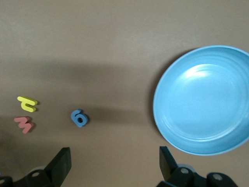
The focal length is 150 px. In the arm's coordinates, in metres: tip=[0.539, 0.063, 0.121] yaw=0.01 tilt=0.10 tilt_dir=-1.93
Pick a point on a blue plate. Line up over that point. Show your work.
Blue plate: pixel (202, 101)
Spot straight below the gripper: (121, 111)
Error right in the image ≈ 0.151 m
Error up in the image ≈ 0.019 m
Image right, in the arm's axes = (cos(yaw), sin(yaw)) = (cos(0.01), sin(0.01)) = (1.000, 0.010)
Image up, in the arm's axes = (-sin(yaw), cos(yaw)) = (-0.010, 1.000)
Move = error right * image right + error up * image up = 0.151 * (1.000, 0.010) + 0.019 * (-0.010, 1.000) = (0.151, 0.021) m
Target = tip + move = (0.539, 0.063) + (0.151, 0.021) = (0.690, 0.084) m
Distance to move = sqrt(0.151^2 + 0.021^2) = 0.152 m
Lined up before the move (within 0.02 m)? 0.152 >= 0.02, so no
